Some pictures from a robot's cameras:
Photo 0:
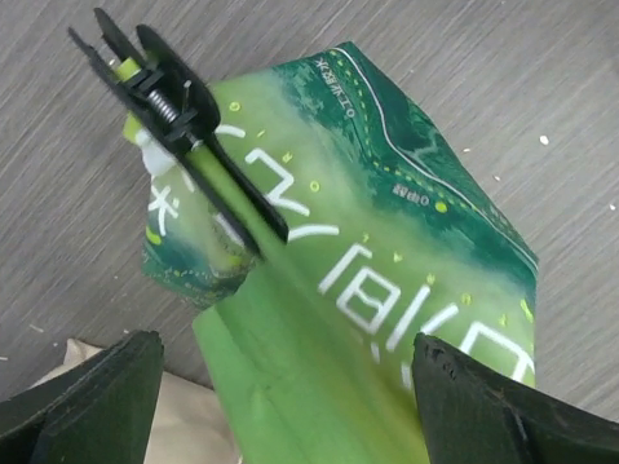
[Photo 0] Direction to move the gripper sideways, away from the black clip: right.
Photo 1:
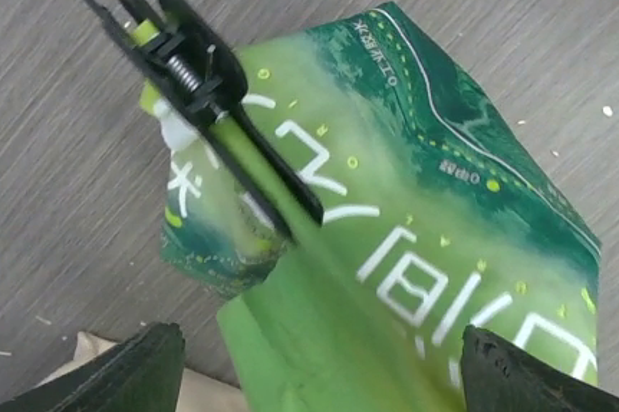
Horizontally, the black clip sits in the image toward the left.
